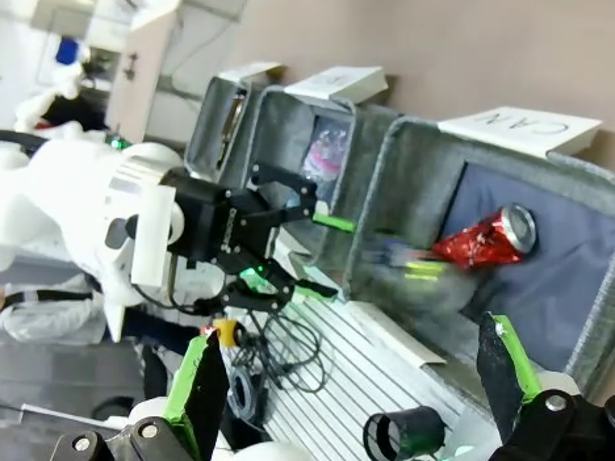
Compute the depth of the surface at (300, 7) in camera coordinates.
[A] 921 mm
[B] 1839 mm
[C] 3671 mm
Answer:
A
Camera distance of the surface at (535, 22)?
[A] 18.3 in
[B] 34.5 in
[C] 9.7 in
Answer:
A
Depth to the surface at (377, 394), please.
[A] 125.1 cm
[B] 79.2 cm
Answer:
B
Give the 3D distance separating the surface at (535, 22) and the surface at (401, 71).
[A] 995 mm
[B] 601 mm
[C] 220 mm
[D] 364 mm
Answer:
C
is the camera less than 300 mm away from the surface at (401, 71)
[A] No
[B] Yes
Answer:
A
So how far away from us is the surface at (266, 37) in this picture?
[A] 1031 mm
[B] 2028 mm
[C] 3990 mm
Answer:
A
